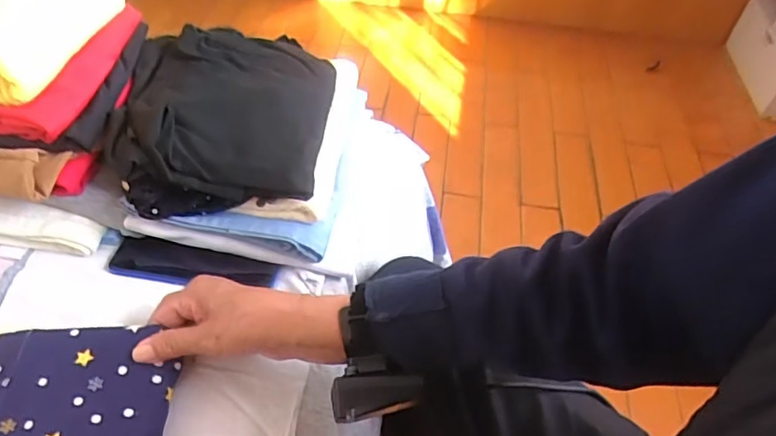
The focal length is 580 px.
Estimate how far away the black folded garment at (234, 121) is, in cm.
61.0
